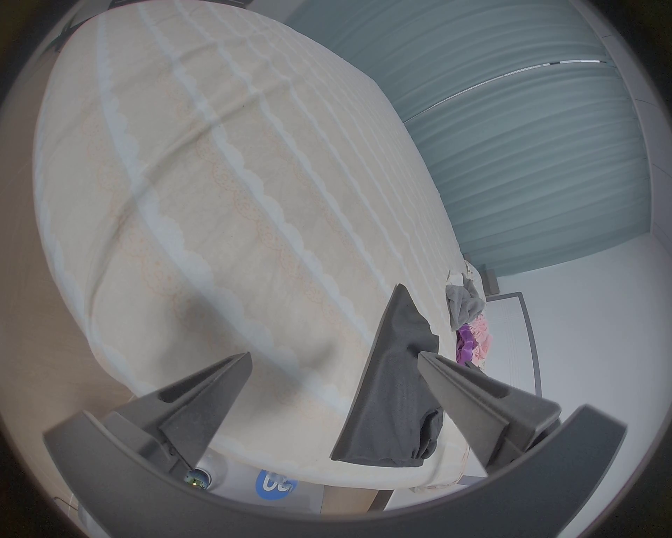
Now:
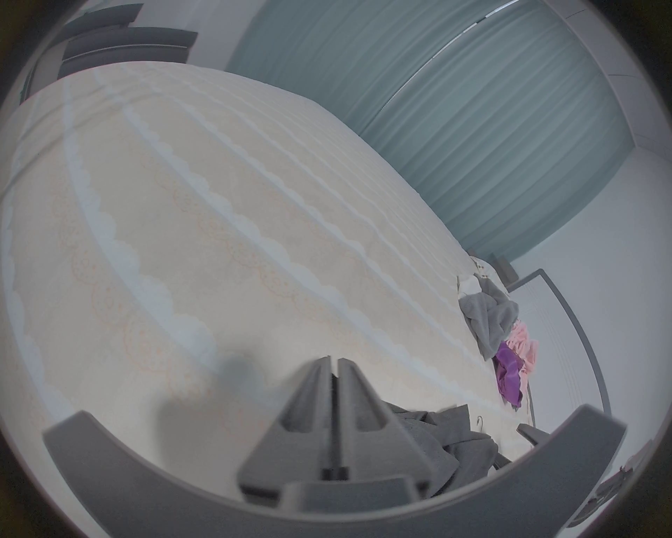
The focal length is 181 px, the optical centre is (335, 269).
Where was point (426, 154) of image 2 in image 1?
[456, 161]
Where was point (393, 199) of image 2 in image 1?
[422, 203]
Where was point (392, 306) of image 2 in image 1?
[416, 272]
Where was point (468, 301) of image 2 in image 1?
[451, 288]
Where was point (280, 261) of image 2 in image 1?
[387, 238]
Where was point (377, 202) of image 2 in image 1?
[415, 206]
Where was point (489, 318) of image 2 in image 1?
[462, 304]
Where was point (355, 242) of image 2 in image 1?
[406, 234]
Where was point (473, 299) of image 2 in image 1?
[455, 288]
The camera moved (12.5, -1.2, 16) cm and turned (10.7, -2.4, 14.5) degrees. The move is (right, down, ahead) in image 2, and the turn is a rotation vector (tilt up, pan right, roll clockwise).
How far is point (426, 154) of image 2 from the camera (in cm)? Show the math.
In image 1: (456, 161)
Lens distortion: too large to triangulate
Depth by eye ≈ 110.4 cm
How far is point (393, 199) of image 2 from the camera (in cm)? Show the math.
In image 1: (422, 203)
Lens distortion: too large to triangulate
Depth by eye ≈ 44.3 cm
